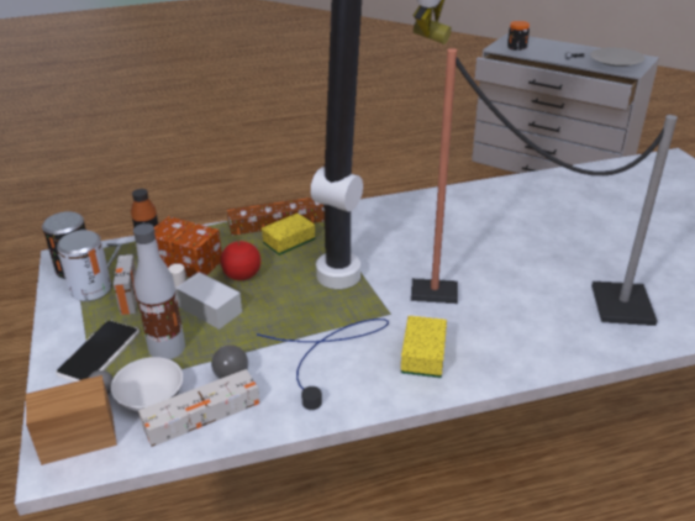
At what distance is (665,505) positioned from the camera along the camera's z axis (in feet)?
5.545

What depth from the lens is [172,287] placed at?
110.0 cm

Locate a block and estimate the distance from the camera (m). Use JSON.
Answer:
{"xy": [209, 300], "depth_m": 1.212}

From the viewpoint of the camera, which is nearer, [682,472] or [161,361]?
[161,361]

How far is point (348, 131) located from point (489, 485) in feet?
3.249

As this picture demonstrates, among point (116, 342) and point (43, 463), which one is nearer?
point (43, 463)

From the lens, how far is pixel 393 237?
1.448 meters

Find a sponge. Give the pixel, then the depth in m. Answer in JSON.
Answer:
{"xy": [424, 346], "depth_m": 1.122}

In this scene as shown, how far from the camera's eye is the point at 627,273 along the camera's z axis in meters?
1.222

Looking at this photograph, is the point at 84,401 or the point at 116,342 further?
the point at 116,342

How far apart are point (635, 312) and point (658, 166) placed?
25.9cm

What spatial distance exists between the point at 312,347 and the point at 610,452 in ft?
3.296

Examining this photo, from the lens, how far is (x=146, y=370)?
3.652 ft

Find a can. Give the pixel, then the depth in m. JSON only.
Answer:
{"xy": [84, 266], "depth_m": 1.236}

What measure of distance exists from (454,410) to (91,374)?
0.546 meters

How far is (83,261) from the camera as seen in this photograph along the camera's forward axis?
123.1 centimetres

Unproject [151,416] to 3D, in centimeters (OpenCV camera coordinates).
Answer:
(-27.7, 22.0, 100.9)

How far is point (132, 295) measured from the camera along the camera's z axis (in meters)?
1.242

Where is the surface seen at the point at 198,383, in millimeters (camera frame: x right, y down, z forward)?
(-232, 191, 1114)

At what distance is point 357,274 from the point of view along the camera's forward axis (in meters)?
1.307
